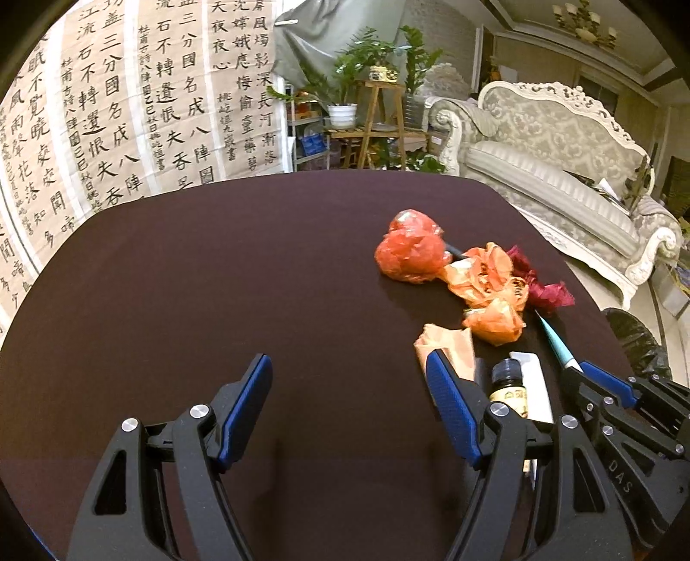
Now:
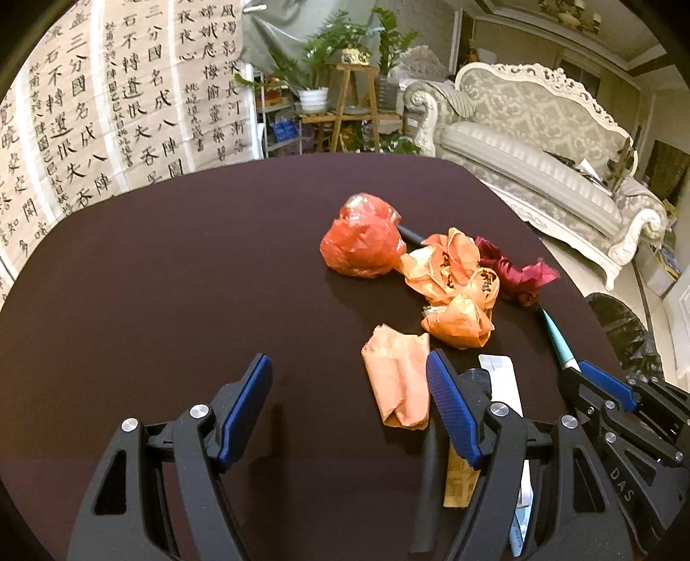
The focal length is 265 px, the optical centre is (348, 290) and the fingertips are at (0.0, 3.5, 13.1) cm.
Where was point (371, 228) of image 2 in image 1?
[424, 239]
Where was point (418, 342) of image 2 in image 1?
[463, 335]
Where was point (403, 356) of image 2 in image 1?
[450, 347]
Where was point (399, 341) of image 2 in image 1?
[446, 335]
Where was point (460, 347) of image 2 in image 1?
[496, 343]
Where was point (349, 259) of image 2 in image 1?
[402, 265]
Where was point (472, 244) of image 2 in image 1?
[507, 257]
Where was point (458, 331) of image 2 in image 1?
[496, 328]
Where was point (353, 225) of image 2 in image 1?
[409, 236]
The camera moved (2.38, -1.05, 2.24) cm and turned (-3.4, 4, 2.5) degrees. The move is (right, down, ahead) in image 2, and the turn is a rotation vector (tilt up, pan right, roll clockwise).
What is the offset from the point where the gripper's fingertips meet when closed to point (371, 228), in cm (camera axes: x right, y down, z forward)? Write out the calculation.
In image 1: (424, 239)
Lens distortion: small
Corrected for the turn = (424, 239) rotated by (3.4, -4, -2.5) degrees = (403, 221)
Disparity in x = 403 - 371 = 32 px
Pixels from centre = 403 - 348 = 55 px
Depth = (focal length * move right - pixels from centre * move ahead) / disparity = (265 * 2.38 - 55 * 2.24) / 32 = (630.7 - 123.2) / 32 = 507.5 / 32 = 15.9 cm
Right of the camera = (x - centre x) * depth / focal length = (371 - 348) * 15.9 / 265 = 1.4 cm
Down from the camera = (y - centre y) * depth / focal length = (228 - 290) * 15.9 / 265 = -3.7 cm
From the fingertips = (right, down, depth) - fingertips = (1.4, -3.7, 15.9) - (0.0, 3.5, 13.1) = (1.4, -7.2, 2.8) cm
Between the fingers? no
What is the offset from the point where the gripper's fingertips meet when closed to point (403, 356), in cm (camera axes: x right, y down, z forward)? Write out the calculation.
In image 1: (450, 347)
Lens distortion: small
Corrected for the turn = (450, 347) rotated by (3.4, -4, -2.5) degrees = (430, 326)
Disparity in y = 326 - 356 = -30 px
Pixels from centre = 326 - 290 = 36 px
Depth = (focal length * move down - pixels from centre * move ahead) / disparity = (265 * (-1.05) - 36 * 2.24) / (-30) = (-278.25 - 80.64) / (-30) = -358.89 / (-30) = 12.0 cm
Right of the camera: about 2.6 cm
Down from the camera: about 3.1 cm
From the fingertips = (right, down, depth) - fingertips = (2.6, 3.1, 12.0) - (0.0, 3.5, 13.1) = (2.6, -0.4, -1.1) cm
Between the fingers? maybe
